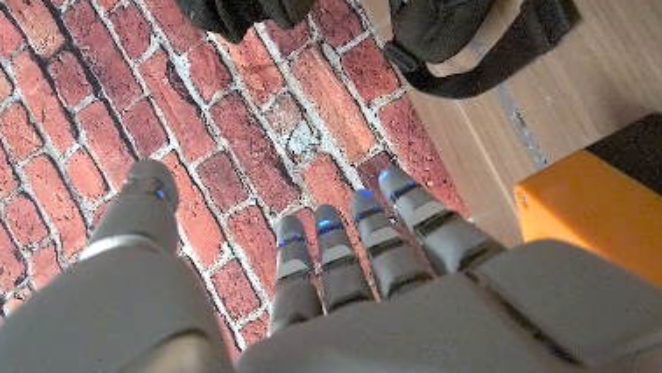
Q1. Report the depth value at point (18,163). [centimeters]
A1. Estimated at 64.2cm.

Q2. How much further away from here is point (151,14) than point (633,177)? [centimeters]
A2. Point (151,14) sits 46.3cm further back.

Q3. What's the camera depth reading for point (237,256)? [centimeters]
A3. Estimated at 60.5cm.

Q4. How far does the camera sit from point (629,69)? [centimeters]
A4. The depth is 18.6cm.

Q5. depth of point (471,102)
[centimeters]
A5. About 36.8cm.

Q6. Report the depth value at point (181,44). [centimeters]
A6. 62.5cm.

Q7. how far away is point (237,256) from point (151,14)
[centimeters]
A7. It comes to 39.0cm.

